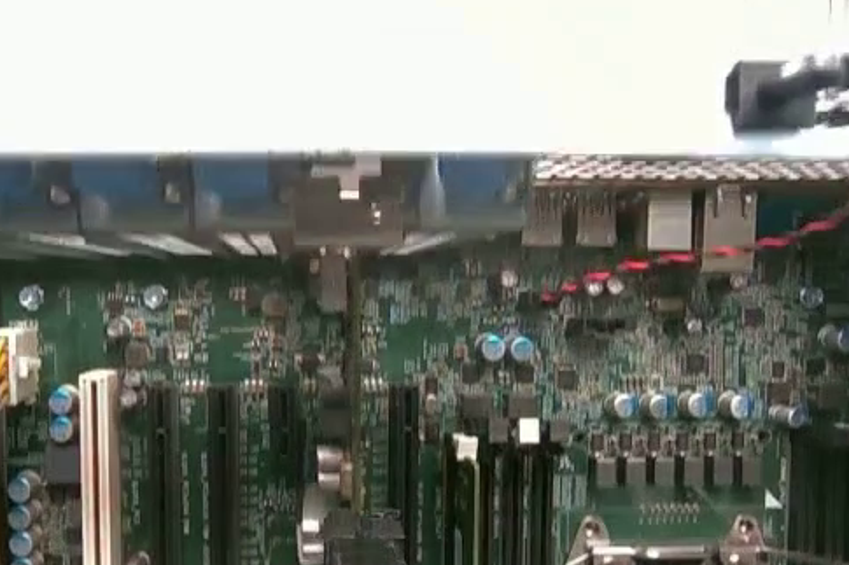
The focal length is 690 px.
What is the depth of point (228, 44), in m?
0.084
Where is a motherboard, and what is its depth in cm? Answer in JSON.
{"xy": [582, 438], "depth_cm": 24.1}
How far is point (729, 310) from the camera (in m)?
0.241
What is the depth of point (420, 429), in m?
0.238
